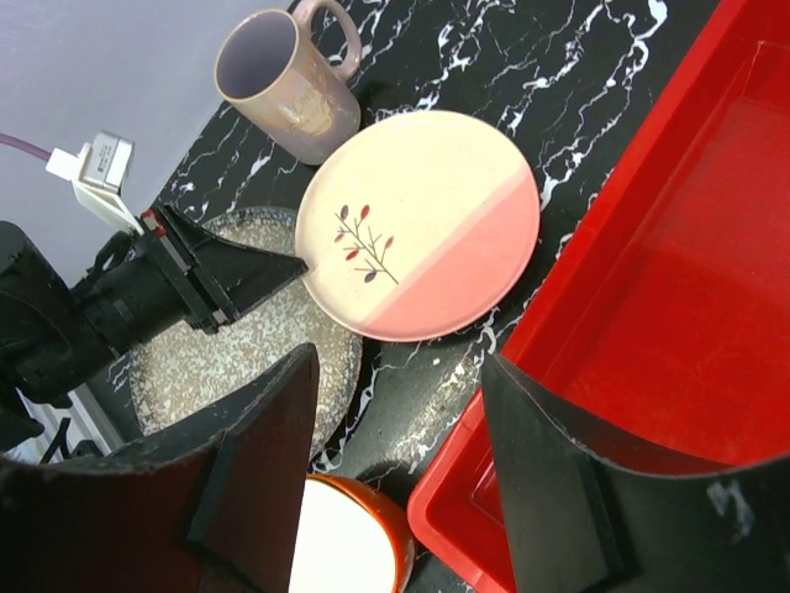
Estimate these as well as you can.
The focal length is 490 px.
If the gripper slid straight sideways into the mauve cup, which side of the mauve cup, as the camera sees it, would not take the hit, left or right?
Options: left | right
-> left
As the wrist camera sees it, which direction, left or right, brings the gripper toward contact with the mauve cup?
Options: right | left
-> left
